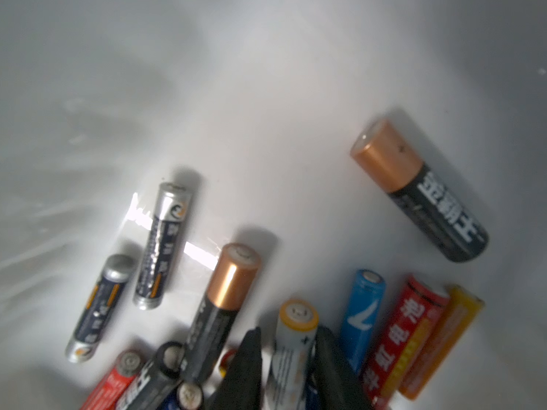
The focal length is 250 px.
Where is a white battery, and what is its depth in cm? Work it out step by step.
Pixel: (293, 346)
Endpoints: (273, 352), (309, 358)
Size in pixels = sqrt((309 - 273)^2 + (358 - 352)^2) = 36 px
Real size ≈ 1.3 cm
Distance = focal length * real size / size in pixels = 250 * 1.3 / 36 = 9.0 cm
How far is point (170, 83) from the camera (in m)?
0.079
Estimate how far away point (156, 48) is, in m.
0.076
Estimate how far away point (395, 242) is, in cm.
8.9
